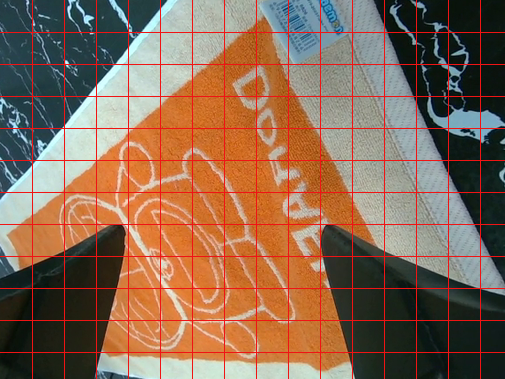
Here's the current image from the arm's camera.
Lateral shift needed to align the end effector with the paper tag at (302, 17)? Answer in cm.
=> Right by 4.1 centimeters.
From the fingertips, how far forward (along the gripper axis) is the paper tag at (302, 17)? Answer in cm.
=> 9.6 centimeters.
